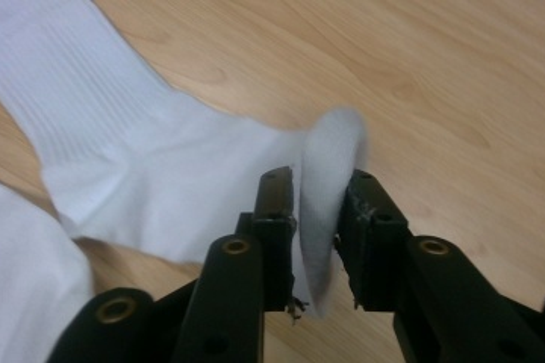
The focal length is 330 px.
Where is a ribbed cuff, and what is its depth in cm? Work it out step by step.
Pixel: (76, 86)
Endpoints: (4, 104), (110, 24)
Apparent size = √((110 − 4)² + (104 − 24)²) = 133 px
Real size ≈ 7.0 cm
Depth = focal length × real size ÷ apparent size = 330 × 7.0 ÷ 133 = 17.4 cm
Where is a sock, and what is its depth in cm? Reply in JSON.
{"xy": [155, 162], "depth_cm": 16.8}
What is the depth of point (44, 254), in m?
0.15
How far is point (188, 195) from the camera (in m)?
0.17
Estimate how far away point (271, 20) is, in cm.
20.2
